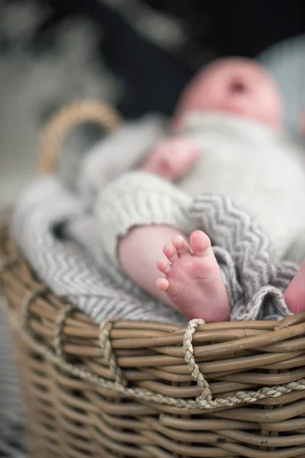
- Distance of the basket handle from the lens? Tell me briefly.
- The basket handle sits about 0.81 meters away.
